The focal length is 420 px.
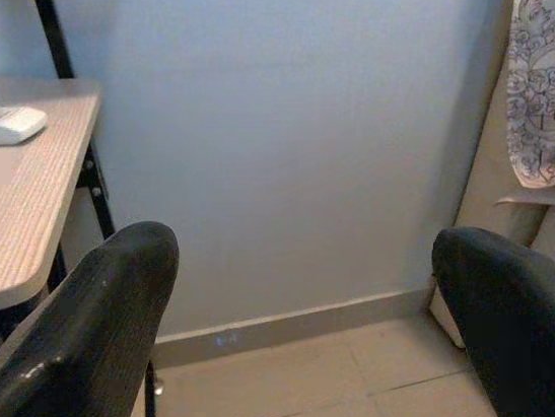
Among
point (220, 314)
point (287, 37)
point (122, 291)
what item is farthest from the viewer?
point (220, 314)

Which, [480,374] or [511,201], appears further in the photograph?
[511,201]

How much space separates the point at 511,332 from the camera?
0.073 meters

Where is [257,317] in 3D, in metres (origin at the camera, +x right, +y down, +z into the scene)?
(-0.045, 0.242, 0.932)

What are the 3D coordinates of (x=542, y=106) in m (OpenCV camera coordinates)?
(0.395, -0.153, 0.619)

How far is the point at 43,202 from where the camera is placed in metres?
0.291

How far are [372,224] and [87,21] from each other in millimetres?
619

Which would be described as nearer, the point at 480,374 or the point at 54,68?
the point at 480,374

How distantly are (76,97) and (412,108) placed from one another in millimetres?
539

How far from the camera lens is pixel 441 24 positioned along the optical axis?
656mm

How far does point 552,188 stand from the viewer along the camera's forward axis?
63.9cm

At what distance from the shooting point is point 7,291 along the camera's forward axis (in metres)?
0.225

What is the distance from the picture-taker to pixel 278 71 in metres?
0.636

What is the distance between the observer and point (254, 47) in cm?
60.6

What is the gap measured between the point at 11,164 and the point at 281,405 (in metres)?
0.736

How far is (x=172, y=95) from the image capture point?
0.614 m

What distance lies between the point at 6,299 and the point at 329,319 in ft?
2.720

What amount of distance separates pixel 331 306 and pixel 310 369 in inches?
5.71

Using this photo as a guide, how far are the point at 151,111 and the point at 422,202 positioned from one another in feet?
1.850

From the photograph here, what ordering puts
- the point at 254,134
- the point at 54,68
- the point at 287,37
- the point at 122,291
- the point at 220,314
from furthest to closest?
1. the point at 220,314
2. the point at 254,134
3. the point at 287,37
4. the point at 54,68
5. the point at 122,291

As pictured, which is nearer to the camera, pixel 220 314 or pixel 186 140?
pixel 186 140

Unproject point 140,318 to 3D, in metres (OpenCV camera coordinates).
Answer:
(-0.026, 0.021, 0.079)

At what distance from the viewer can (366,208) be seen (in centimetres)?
83.7
